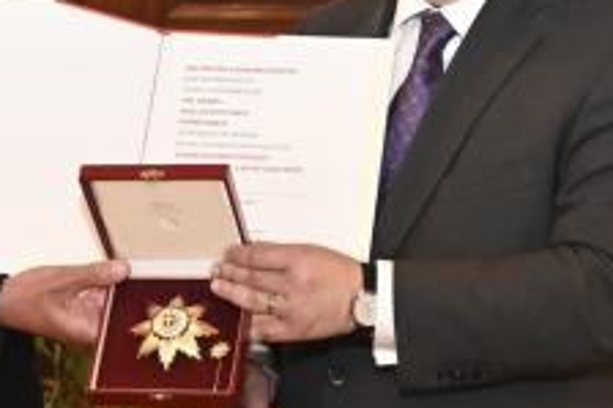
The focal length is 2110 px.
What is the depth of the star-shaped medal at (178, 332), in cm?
220.9
